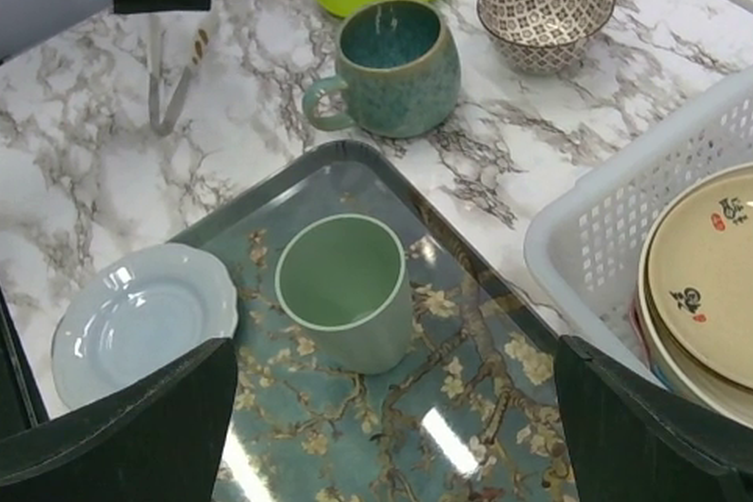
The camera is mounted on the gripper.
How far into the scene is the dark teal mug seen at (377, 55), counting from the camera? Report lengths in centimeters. 55.3
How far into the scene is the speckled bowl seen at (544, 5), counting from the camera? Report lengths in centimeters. 57.2
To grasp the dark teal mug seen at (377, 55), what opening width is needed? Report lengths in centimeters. 10.2
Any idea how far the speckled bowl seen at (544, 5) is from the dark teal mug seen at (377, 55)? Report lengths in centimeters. 16.5
